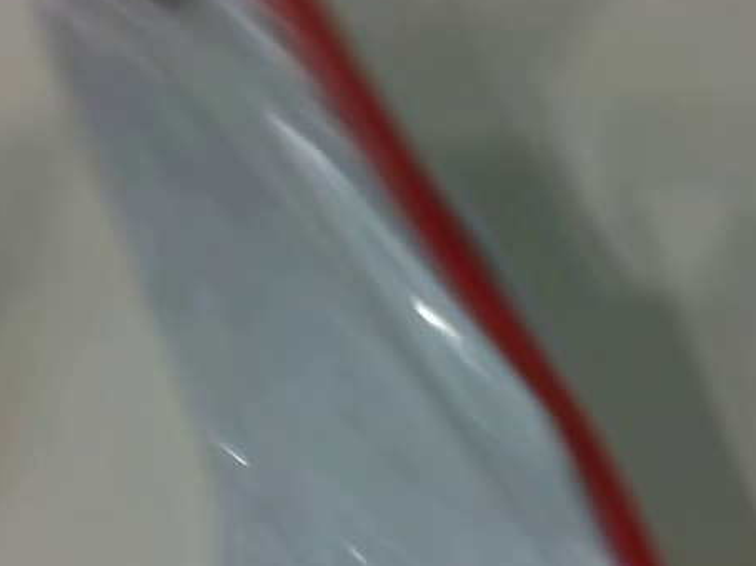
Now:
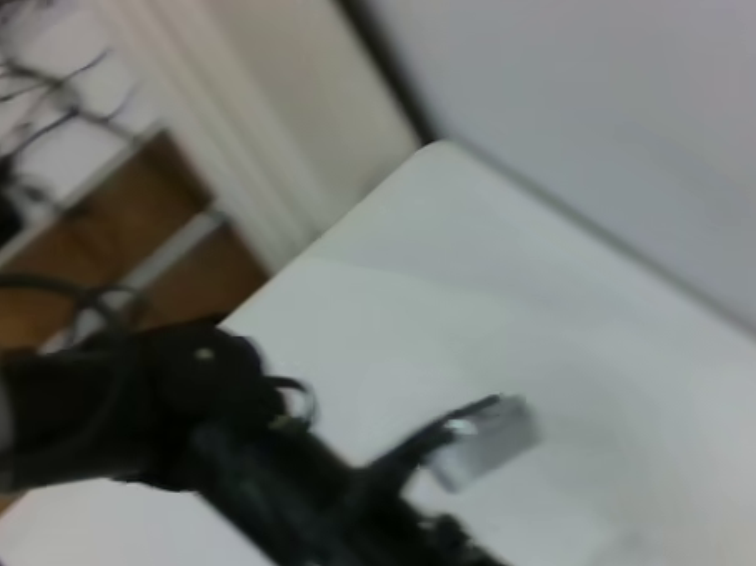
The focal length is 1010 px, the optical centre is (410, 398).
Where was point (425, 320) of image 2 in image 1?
out of view
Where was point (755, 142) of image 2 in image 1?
out of view
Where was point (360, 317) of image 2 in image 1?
out of view
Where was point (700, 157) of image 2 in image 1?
out of view
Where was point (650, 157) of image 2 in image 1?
out of view
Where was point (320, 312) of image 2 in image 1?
out of view
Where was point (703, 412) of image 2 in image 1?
out of view
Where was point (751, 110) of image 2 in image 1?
out of view
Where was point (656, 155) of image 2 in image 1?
out of view
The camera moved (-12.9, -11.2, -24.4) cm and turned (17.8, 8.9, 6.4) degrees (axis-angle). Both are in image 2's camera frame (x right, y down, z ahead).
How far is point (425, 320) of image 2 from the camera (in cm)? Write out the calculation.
Same point in image 1: out of view, so can't triangulate
Estimated depth: about 79.9 cm
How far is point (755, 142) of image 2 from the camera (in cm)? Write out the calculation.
Same point in image 1: out of view, so can't triangulate
Estimated depth: about 52.5 cm
